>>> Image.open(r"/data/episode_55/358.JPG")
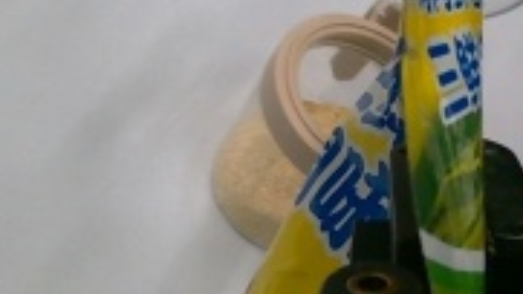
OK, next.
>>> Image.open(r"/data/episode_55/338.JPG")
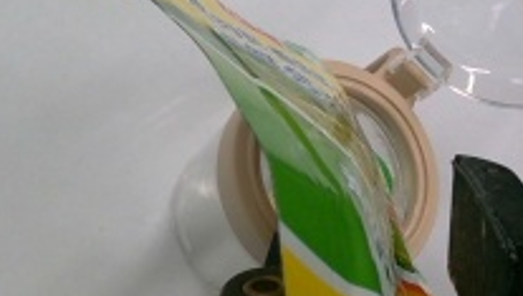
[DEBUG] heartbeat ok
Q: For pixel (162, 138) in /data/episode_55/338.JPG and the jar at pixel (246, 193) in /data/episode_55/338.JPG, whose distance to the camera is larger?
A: Pixel (162, 138) in /data/episode_55/338.JPG
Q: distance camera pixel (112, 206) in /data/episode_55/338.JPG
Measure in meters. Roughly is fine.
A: About 0.25 m
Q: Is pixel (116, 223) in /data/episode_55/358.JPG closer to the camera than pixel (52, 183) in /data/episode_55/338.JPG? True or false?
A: False
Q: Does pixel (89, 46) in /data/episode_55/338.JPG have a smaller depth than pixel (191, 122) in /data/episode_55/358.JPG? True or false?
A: True
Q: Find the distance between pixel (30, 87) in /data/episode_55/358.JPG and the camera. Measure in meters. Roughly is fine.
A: About 0.31 m
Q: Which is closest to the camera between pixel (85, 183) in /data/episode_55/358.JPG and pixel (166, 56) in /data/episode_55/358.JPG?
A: Pixel (85, 183) in /data/episode_55/358.JPG
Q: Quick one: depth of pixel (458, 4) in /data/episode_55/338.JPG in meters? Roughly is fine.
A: About 0.18 m
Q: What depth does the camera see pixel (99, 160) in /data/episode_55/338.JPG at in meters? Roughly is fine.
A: About 0.25 m
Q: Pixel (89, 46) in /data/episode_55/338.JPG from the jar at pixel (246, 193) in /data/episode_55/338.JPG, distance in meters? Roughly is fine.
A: About 0.13 m
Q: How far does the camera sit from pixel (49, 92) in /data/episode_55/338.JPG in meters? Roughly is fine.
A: About 0.25 m
